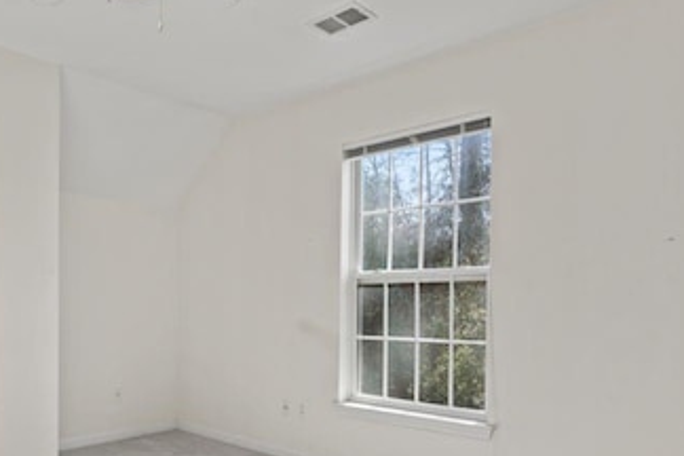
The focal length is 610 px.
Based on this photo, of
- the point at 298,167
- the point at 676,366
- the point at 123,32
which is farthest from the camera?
the point at 298,167

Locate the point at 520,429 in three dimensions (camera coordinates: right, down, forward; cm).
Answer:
(90, 104, 313)

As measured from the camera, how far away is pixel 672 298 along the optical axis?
9.18ft

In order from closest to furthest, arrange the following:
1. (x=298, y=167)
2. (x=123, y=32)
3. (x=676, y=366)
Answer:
(x=676, y=366) < (x=123, y=32) < (x=298, y=167)

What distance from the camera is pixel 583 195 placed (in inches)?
122

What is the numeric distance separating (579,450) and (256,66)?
8.88ft

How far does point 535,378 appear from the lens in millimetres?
3118

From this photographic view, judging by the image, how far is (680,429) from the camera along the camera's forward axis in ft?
8.87

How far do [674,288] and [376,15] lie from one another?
6.02ft

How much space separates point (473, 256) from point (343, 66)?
1343 mm

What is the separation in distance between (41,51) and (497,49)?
2.47 m

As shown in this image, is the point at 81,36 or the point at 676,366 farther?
the point at 81,36

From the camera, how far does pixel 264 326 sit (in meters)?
4.36

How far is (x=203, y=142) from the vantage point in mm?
4748

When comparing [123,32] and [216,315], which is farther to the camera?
[216,315]

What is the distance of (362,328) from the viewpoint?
3947 mm

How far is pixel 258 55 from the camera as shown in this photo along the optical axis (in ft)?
11.7

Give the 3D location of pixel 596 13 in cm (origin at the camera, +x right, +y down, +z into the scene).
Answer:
(115, -96, 313)

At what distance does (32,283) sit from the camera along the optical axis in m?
3.34

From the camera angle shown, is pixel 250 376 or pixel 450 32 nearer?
pixel 450 32

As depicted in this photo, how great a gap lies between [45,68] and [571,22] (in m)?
2.81

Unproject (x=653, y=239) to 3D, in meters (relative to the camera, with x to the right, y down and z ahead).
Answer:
(1.35, 0.07, 2.88)

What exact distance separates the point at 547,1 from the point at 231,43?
5.12ft
